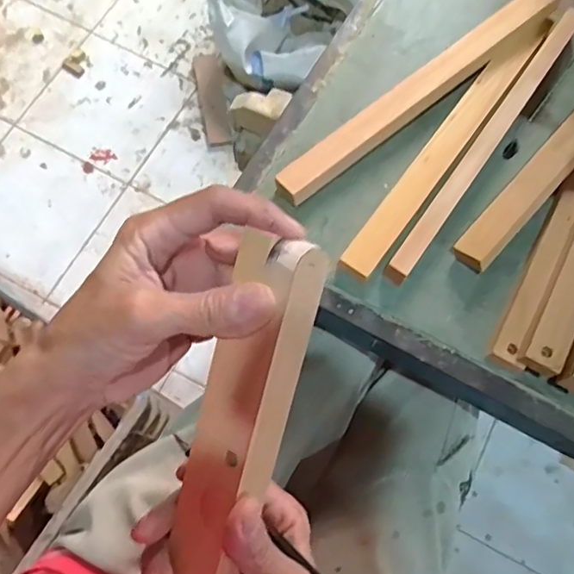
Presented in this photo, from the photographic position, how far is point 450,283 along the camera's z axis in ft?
1.404

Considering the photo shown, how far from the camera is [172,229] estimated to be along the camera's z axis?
249mm

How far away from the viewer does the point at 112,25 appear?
1.332 m

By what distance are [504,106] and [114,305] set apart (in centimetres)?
37.7

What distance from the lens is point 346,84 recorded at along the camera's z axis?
0.486 meters

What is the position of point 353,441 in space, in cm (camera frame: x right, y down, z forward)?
(6.1, 14.1, 50.0)

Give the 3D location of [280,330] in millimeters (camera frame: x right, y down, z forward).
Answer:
(-3, 18, 233)

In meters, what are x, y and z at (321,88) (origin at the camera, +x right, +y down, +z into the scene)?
(0.031, -0.175, 0.484)

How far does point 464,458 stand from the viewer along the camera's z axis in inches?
18.74

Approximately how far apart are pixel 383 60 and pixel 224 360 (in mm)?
363

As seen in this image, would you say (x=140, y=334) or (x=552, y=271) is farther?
(x=552, y=271)

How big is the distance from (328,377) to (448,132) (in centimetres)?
23.1

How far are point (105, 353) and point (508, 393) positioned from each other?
11.87 inches

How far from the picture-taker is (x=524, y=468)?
1.046 metres

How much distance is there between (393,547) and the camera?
0.439 metres

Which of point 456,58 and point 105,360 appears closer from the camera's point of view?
point 105,360

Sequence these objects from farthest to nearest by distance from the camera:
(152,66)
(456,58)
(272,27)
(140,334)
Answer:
(152,66)
(272,27)
(456,58)
(140,334)

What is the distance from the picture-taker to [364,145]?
1.454ft

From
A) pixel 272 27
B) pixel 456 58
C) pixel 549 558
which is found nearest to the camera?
pixel 456 58

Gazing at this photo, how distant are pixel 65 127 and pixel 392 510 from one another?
3.735 feet

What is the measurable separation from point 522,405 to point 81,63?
4.149 feet

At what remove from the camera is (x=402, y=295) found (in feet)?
1.384

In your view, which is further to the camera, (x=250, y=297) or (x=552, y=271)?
(x=552, y=271)
